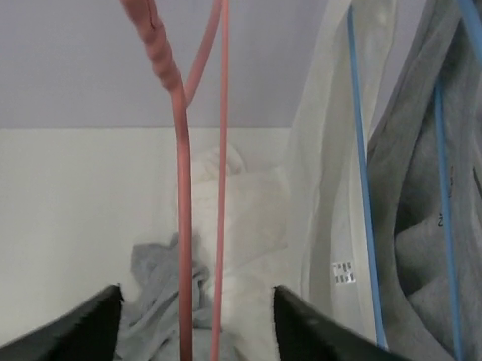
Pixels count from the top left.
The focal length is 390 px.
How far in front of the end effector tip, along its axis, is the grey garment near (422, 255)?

2.7 inches

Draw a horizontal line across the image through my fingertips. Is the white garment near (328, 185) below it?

no

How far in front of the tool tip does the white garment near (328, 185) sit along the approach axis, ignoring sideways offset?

5.2 inches

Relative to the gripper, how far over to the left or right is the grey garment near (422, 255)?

right 5.6 inches

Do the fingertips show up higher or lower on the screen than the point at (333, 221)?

lower

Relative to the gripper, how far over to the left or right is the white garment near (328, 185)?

right 3.8 inches

